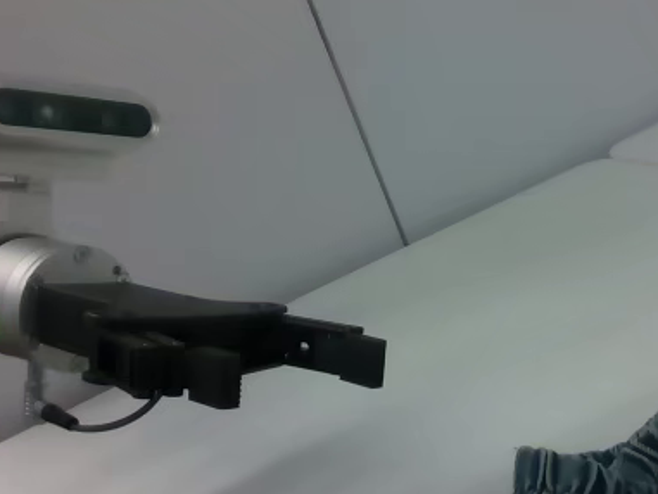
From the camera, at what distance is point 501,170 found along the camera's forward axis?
0.95 m

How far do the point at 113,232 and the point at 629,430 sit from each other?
0.49 m

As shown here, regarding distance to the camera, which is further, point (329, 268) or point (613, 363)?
point (329, 268)

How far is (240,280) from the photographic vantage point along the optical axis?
35.48 inches

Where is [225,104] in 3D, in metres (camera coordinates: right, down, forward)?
(-0.084, -0.116, 0.867)

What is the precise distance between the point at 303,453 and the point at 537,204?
370mm

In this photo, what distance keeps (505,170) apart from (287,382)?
0.33m

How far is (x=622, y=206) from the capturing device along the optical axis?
0.80 meters

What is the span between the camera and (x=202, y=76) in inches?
33.74

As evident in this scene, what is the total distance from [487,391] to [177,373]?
25.8 cm

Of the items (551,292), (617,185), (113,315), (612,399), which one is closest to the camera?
(113,315)

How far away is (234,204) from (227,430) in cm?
24.8

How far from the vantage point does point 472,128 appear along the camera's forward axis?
93.1cm

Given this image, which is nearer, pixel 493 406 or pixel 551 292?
pixel 493 406

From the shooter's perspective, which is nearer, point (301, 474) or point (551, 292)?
point (301, 474)

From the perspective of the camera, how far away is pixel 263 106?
34.48 inches

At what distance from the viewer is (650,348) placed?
0.57 meters

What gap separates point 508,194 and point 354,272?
164 mm

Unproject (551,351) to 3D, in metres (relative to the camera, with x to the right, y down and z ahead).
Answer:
(0.133, 0.062, 0.614)

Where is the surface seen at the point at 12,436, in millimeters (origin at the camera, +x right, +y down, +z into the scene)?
(-253, 153, 868)

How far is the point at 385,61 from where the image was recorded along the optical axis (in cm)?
89.6

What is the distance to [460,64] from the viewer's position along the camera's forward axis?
3.003 ft

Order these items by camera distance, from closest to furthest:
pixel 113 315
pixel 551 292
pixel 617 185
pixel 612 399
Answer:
pixel 113 315 → pixel 612 399 → pixel 551 292 → pixel 617 185
